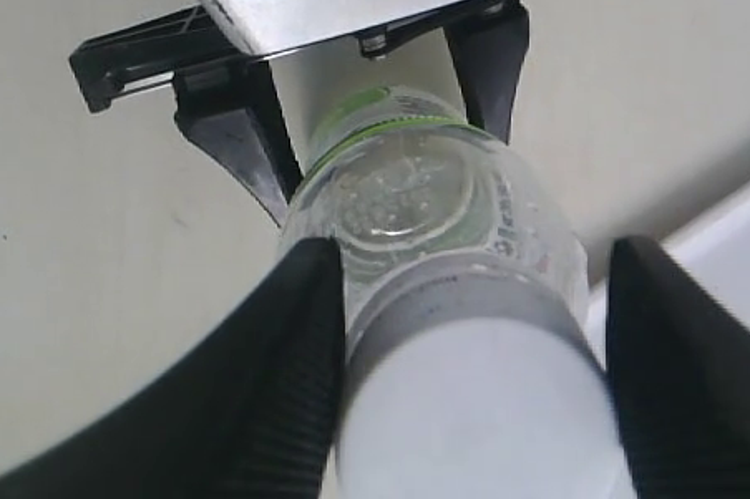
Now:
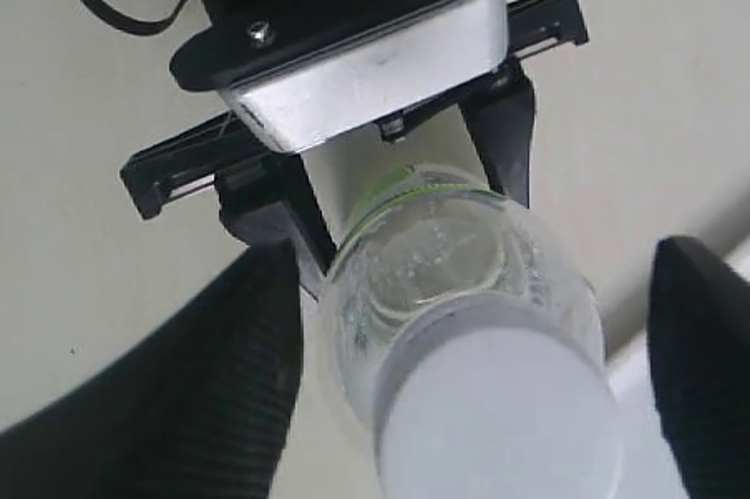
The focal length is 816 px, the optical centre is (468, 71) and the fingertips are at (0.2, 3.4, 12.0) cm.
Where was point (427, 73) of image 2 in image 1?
out of view
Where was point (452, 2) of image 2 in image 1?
out of view
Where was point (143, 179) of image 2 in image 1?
[94, 68]
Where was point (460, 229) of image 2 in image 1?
[440, 167]
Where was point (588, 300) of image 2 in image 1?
[574, 251]
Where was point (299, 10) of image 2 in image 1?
out of view
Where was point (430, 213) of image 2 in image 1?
[411, 148]
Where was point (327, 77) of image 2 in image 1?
out of view
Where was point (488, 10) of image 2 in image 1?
out of view
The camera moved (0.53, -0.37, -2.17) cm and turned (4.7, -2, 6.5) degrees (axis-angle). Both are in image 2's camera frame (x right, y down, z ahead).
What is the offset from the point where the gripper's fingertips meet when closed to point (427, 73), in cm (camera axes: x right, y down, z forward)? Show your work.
Match in image 1: out of view, so can't triangulate
Depth: about 19.9 cm
Right of the camera = (x - centre x) * depth / focal length = (427 - 468) * 19.9 / 816 = -1.0 cm
Down from the camera = (y - centre y) * depth / focal length = (73 - 71) * 19.9 / 816 = 0.0 cm
Offset = (right, down, depth) - fingertips = (-1.0, 0.0, 19.9) - (0.2, 3.4, 12.0) = (-1.2, -3.4, 7.9) cm
Is that point where the fingertips would close? no
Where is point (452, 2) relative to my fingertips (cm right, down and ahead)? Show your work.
Match in image 1: out of view, so can't triangulate
Depth: about 19.4 cm
Right of the camera = (x - centre x) * depth / focal length = (452 - 468) * 19.4 / 816 = -0.4 cm
Down from the camera = (y - centre y) * depth / focal length = (2 - 71) * 19.4 / 816 = -1.6 cm
Offset = (right, down, depth) - fingertips = (-0.4, -1.6, 19.4) - (0.2, 3.4, 12.0) = (-0.6, -5.0, 7.4) cm
Is that point where the fingertips would close? no
